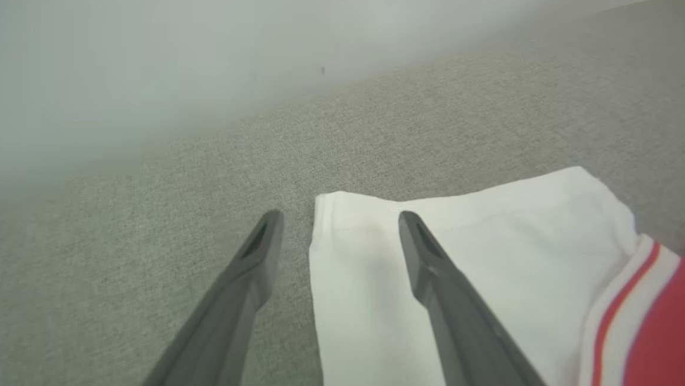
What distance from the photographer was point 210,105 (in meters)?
0.329

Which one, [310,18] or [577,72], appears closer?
[577,72]

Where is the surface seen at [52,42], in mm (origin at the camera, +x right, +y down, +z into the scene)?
(-238, -125, 219)

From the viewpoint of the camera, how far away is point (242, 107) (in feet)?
1.154

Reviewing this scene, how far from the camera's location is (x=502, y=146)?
172 millimetres

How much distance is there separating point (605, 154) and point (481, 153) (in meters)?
0.075

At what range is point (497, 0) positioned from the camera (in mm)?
439

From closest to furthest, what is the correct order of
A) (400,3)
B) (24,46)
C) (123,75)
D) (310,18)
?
(24,46) → (123,75) → (310,18) → (400,3)

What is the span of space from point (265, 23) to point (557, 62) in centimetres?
27.3

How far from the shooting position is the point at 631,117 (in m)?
0.206

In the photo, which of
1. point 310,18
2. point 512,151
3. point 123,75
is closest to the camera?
point 512,151

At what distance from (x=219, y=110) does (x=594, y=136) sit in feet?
1.141

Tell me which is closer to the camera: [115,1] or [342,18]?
[115,1]

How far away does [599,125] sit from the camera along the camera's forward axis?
0.624 feet

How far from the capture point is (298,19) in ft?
1.034

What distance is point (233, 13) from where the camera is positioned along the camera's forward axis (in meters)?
0.279

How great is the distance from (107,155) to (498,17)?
57.9 centimetres

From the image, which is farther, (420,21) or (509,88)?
(420,21)

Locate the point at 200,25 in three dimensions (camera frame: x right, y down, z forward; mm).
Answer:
(-135, -159, 270)

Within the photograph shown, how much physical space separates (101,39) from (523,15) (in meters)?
0.591

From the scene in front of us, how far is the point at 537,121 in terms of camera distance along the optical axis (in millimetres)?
189

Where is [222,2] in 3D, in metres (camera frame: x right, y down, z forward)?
(-0.112, -0.178, 0.267)

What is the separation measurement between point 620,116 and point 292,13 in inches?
11.89
